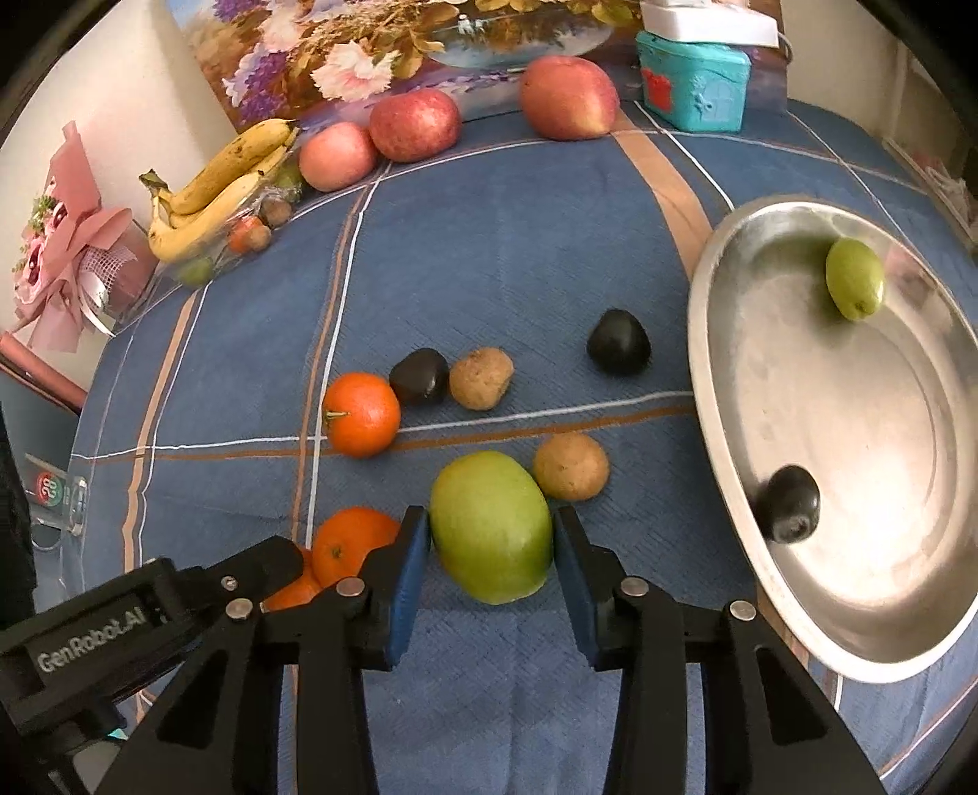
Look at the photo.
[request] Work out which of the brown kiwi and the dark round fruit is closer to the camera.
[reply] The dark round fruit
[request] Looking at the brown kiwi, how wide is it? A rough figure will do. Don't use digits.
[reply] Twenty-eight millimetres
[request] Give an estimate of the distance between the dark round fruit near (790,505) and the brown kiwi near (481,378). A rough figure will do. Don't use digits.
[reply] One hundred twenty-five millimetres
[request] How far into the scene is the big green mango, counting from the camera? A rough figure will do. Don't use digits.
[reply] One hundred five millimetres
